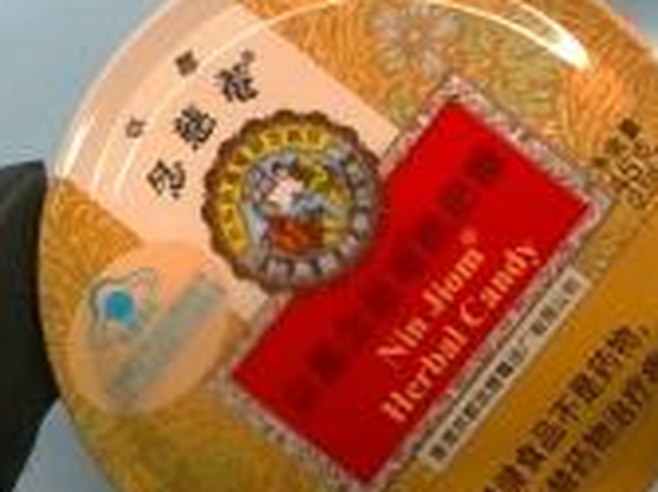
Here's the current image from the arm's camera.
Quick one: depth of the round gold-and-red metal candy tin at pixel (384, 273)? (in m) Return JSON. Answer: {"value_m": 0.081}
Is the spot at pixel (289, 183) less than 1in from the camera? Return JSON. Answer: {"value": false}
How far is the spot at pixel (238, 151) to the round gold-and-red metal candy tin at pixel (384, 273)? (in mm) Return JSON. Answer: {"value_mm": 18}
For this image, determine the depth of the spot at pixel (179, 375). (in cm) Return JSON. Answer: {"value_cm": 8.1}
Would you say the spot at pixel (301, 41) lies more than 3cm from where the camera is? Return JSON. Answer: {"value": true}
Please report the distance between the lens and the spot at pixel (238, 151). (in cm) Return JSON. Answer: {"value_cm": 8.1}
